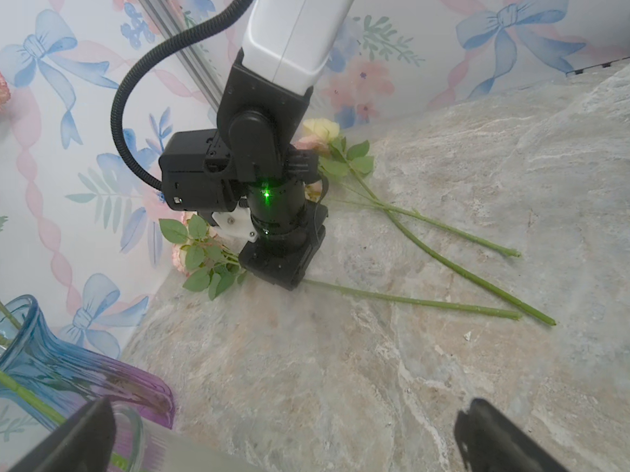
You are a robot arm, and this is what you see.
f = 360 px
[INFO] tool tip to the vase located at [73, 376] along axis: 0.216 meters
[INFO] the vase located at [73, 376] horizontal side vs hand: left
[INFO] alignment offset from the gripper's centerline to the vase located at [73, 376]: left 0.225 meters and down 0.237 meters
